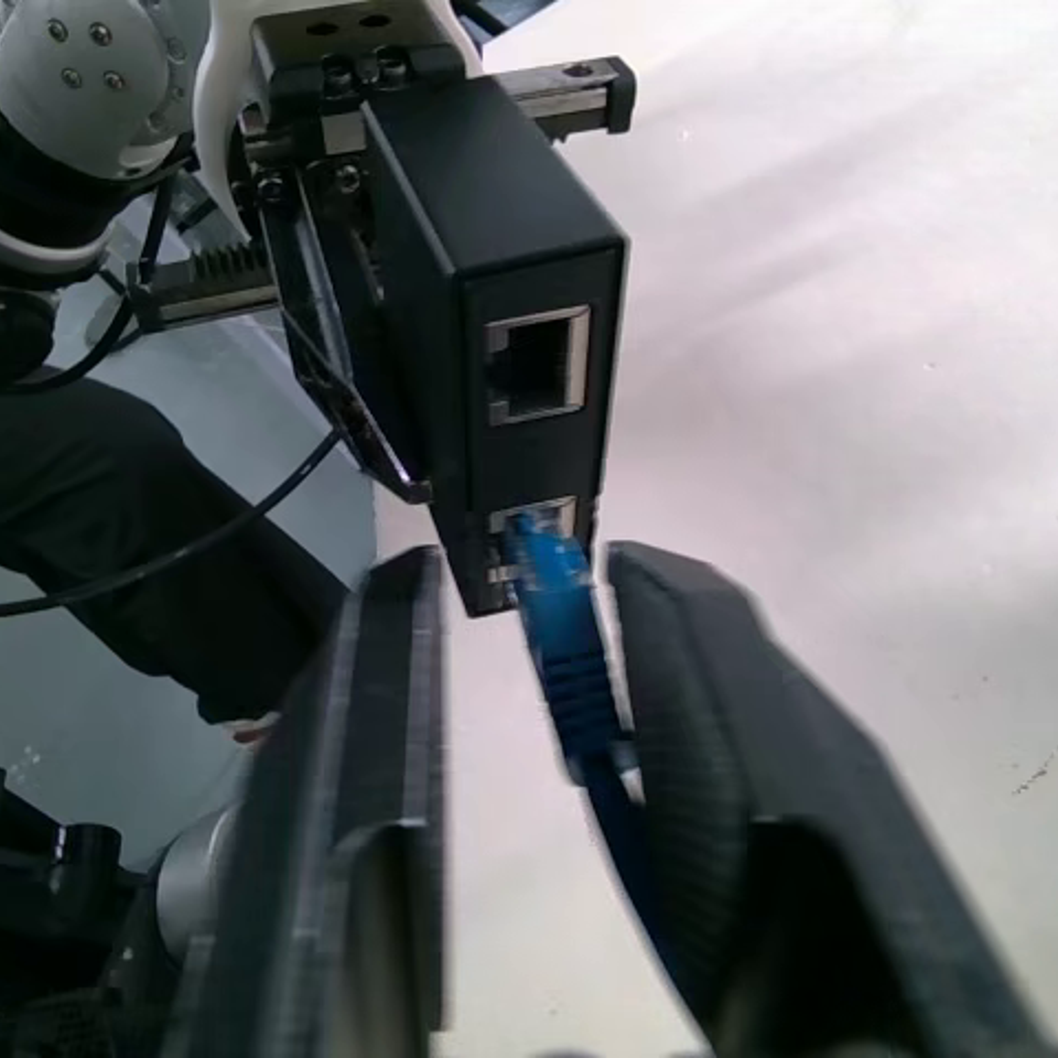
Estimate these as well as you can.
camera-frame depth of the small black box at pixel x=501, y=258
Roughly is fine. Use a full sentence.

The small black box at pixel x=501, y=258 sits 0.09m from the camera.

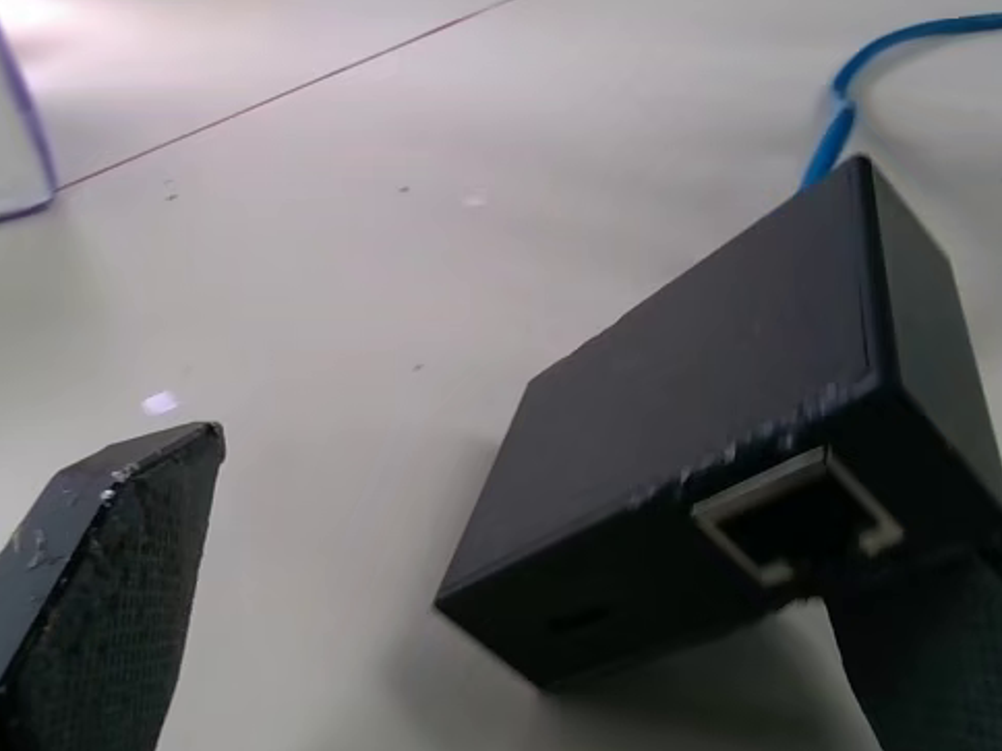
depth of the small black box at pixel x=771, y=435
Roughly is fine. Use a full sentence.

The small black box at pixel x=771, y=435 sits 0.07m from the camera.

